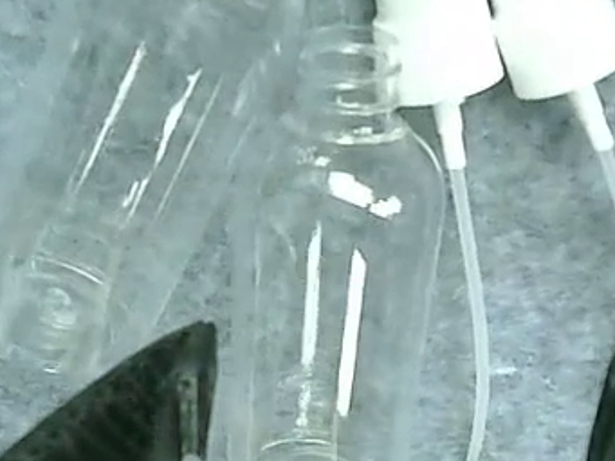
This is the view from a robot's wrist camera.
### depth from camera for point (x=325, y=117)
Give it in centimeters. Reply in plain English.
Roughly 17.6 cm.

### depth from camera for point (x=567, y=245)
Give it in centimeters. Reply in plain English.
Roughly 18.8 cm.

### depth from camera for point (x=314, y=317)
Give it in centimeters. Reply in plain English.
Roughly 19.7 cm.

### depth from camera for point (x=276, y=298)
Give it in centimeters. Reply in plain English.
Roughly 19.4 cm.

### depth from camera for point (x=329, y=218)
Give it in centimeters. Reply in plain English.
Roughly 18.6 cm.

